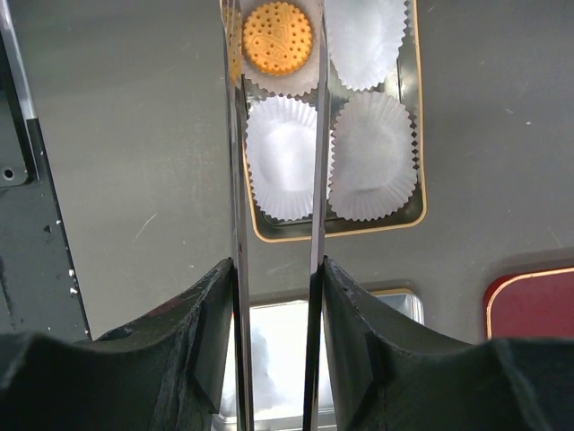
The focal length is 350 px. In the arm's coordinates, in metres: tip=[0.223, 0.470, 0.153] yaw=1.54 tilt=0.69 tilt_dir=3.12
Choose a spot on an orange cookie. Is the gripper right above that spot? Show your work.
Orange cookie: at (278, 38)
Going straight down, the gripper lands at: (280, 221)
Error right in the picture ~ -0.002 m
Error up in the picture ~ 0.125 m
Picture right, in the arm's axes = (cos(yaw), sin(yaw)) = (cos(1.54), sin(1.54)) = (0.031, 1.000)
Picture up, in the arm's axes = (-sin(yaw), cos(yaw)) = (-1.000, 0.031)
Move = error right * picture right + error up * picture up = -0.002 * (0.031, 1.000) + 0.125 * (-1.000, 0.031) = (-0.125, 0.002) m
Target = tip + move = (0.223, 0.470) + (-0.125, 0.002) = (0.098, 0.472) m
Length of the move = sqrt((-0.125)**2 + 0.002**2) = 0.125 m
Lined up (within 0.02 m)? 0.125 >= 0.02, so no
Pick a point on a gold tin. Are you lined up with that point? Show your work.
Gold tin: at (421, 206)
Going straight down, the gripper lands at: (280, 221)
Error right in the picture ~ 0.094 m
Error up in the picture ~ 0.013 m
Picture right, in the arm's axes = (cos(yaw), sin(yaw)) = (cos(1.54), sin(1.54)) = (0.031, 1.000)
Picture up, in the arm's axes = (-sin(yaw), cos(yaw)) = (-1.000, 0.031)
Move = error right * picture right + error up * picture up = 0.094 * (0.031, 1.000) + 0.013 * (-1.000, 0.031) = (-0.010, 0.094) m
Target = tip + move = (0.223, 0.470) + (-0.010, 0.094) = (0.213, 0.564) m
Length of the move = sqrt((-0.010)**2 + 0.094**2) = 0.095 m
Lined up (within 0.02 m)? 0.095 >= 0.02, so no
